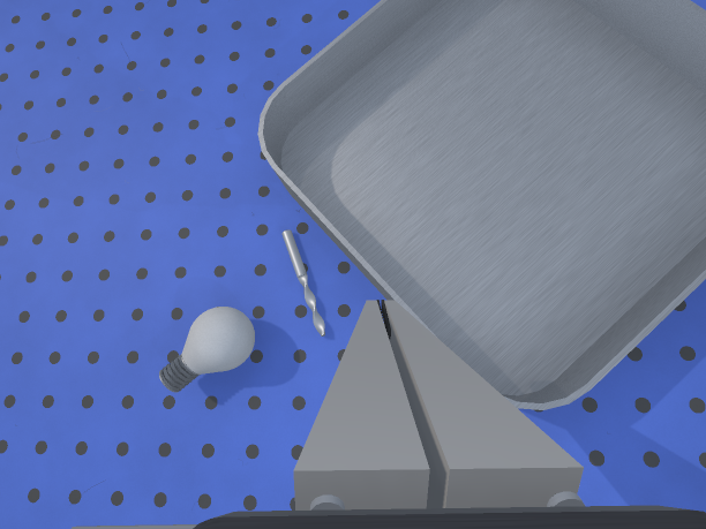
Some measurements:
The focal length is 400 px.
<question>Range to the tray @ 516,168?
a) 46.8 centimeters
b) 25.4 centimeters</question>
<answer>b</answer>
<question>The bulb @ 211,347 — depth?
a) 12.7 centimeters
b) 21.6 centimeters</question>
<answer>b</answer>
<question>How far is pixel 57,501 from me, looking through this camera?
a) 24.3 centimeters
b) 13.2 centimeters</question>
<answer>a</answer>
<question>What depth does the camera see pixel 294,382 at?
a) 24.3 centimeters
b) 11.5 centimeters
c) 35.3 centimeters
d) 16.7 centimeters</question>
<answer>a</answer>
